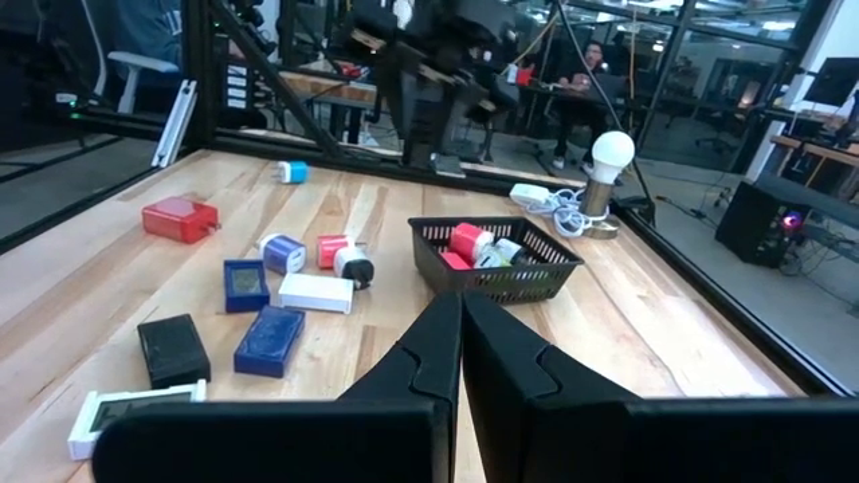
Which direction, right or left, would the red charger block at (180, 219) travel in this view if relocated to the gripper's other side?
right
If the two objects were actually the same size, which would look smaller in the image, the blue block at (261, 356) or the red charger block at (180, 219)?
the red charger block
